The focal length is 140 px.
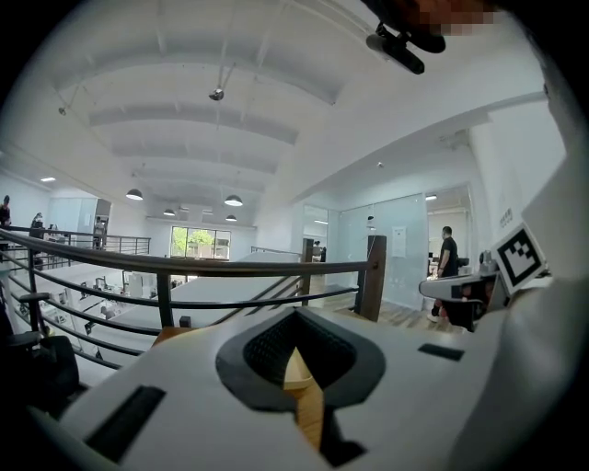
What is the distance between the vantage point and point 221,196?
556.2 cm

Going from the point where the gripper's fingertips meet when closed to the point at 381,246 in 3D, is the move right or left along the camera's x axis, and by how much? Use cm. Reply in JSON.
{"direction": "right", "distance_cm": 88.3}

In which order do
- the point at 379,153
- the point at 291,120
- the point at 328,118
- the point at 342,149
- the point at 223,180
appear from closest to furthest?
the point at 379,153
the point at 342,149
the point at 328,118
the point at 291,120
the point at 223,180

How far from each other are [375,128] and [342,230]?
3.411 metres

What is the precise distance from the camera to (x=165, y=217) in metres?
4.745

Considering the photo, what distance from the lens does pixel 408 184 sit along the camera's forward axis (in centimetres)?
248.1

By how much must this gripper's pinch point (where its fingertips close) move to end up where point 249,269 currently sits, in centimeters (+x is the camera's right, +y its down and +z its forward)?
(-24.2, 11.8, 60.2)

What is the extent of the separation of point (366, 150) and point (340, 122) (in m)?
0.866

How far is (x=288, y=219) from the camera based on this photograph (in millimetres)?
3800

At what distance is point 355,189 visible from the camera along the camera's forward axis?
3.864 meters

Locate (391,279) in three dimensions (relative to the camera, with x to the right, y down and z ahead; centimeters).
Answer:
(234.7, 99.1, 285.5)

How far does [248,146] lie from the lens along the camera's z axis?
339.1cm

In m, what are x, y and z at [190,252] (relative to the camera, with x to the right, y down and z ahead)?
(-3.973, 0.563, 4.645)

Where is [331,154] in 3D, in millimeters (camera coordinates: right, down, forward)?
(590, -1303, 1917)

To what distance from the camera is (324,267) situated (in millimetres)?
935

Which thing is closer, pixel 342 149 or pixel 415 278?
pixel 342 149

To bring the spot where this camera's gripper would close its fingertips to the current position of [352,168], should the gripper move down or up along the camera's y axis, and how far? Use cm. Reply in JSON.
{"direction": "up", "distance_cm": 98.7}

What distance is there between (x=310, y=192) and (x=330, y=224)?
193.4cm

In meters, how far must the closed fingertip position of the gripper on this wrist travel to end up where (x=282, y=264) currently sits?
0.717

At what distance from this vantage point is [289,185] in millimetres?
3387

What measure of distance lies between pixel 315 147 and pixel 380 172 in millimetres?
1973

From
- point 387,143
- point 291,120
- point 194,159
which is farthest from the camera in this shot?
point 194,159

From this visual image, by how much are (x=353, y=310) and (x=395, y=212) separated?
287.0 centimetres

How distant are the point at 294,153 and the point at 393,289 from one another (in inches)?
163.19

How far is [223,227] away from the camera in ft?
17.152

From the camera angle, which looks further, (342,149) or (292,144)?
(292,144)

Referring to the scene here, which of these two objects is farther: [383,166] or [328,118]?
[383,166]
